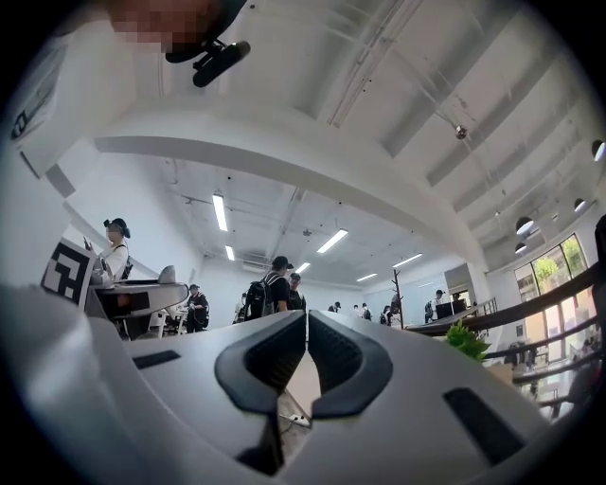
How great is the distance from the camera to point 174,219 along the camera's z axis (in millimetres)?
3206

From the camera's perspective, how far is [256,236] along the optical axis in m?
4.642

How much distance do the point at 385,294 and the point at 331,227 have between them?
4311mm

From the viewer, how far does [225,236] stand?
15.463 ft

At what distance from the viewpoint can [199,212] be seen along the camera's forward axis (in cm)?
357.8

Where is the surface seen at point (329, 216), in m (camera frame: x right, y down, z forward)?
(0.661, -0.692, 3.909)

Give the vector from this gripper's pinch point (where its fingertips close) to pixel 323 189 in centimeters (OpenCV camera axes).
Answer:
(16.6, -53.0, 117.2)

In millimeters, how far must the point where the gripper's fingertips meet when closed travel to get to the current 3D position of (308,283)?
6278

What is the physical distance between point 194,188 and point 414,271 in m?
8.000

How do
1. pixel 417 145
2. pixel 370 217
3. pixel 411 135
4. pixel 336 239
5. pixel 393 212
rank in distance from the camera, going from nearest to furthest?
pixel 393 212
pixel 411 135
pixel 417 145
pixel 336 239
pixel 370 217

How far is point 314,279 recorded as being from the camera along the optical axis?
6275mm

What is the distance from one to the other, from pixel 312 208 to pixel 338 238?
3.435 ft

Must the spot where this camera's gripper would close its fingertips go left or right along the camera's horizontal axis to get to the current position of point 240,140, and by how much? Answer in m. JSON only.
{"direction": "left", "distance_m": 0.540}

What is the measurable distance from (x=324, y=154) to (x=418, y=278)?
613.8cm

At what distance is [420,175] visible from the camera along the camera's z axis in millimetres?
2545

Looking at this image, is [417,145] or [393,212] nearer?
[393,212]

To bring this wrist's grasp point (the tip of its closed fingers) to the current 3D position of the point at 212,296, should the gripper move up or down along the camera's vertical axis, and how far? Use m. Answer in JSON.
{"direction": "down", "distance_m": 2.250}

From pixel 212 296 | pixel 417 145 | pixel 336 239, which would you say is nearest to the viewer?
pixel 417 145

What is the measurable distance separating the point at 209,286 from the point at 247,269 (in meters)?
1.806

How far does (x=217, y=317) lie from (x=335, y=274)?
557.0 cm

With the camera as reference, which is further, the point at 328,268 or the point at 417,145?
the point at 328,268

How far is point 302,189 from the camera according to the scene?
9.584 ft

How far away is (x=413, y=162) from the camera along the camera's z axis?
231.1cm

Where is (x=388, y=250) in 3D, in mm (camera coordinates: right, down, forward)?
(3386, 380, 5399)

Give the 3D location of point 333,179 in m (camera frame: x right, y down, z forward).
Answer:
(0.238, -0.535, 1.169)

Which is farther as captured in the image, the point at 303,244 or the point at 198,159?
the point at 303,244

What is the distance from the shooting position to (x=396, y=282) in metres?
1.710
